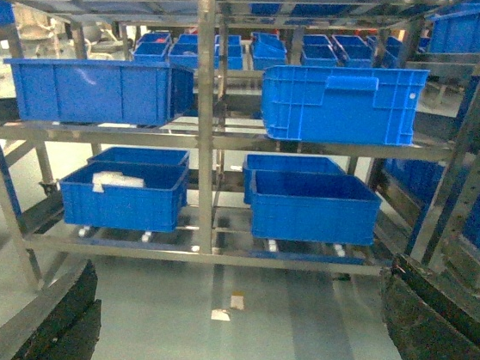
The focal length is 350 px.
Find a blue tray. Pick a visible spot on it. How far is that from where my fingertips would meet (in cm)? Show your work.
Where the fingertips would meet: pixel (243, 273), depth: about 10.0 cm
Blue tray: pixel (297, 206), depth: about 118.3 cm
Ahead = object depth - fingertip depth = 118.3 - 10.0 = 108.3 cm
Right of the fingertips: about 27.5 cm
Down from the fingertips: about 1.7 cm
Distance = sqrt(ahead^2 + right^2 + down^2) = sqrt(108.3^2 + 27.5^2 + 1.7^2) = 111.7 cm
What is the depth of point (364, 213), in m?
1.18
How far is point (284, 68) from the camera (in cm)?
76.0
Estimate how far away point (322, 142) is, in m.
0.81
